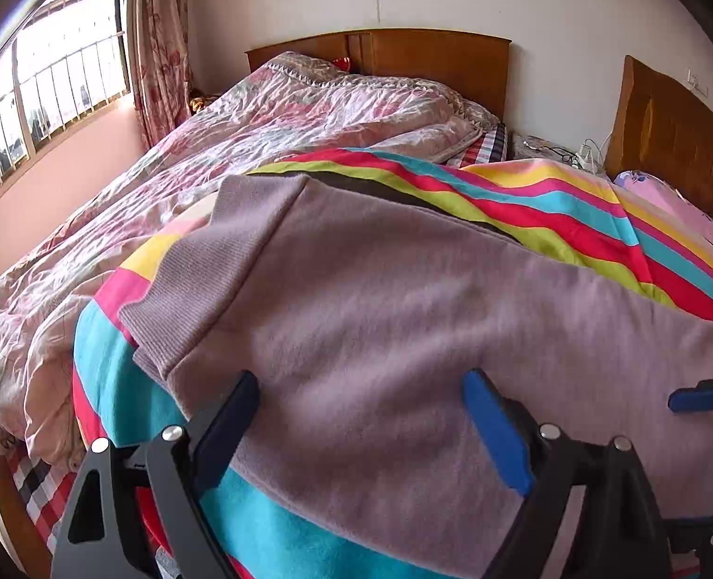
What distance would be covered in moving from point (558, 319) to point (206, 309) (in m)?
0.203

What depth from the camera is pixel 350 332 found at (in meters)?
0.139

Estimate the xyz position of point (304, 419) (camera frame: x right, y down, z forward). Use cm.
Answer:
(-2.2, 5.5, 11.4)

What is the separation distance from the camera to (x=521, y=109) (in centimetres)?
108.0

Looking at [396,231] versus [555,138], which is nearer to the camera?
[396,231]

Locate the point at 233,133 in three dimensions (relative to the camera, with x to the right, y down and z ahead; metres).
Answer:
(-0.524, -0.668, 1.031)

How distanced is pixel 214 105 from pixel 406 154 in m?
1.087

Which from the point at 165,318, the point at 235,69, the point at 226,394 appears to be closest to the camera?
the point at 226,394

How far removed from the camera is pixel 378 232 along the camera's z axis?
0.167m

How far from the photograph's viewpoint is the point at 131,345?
0.147 m

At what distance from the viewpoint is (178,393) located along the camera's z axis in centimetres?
11.7

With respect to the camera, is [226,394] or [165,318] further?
[165,318]

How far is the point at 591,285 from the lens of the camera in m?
0.157

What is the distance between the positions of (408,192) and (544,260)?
134 mm

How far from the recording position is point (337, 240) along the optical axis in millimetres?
162

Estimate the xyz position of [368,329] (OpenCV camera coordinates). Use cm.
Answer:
(0.6, 1.9, 13.9)

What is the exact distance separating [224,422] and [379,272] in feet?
0.359

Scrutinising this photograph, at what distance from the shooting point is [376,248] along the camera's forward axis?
16.4 cm

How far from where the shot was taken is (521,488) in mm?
56

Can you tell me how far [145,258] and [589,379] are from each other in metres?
0.348

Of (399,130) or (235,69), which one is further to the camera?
(235,69)

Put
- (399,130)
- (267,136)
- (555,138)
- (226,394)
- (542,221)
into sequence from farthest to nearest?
(555,138)
(267,136)
(399,130)
(542,221)
(226,394)

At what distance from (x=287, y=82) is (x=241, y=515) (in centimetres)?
155.0
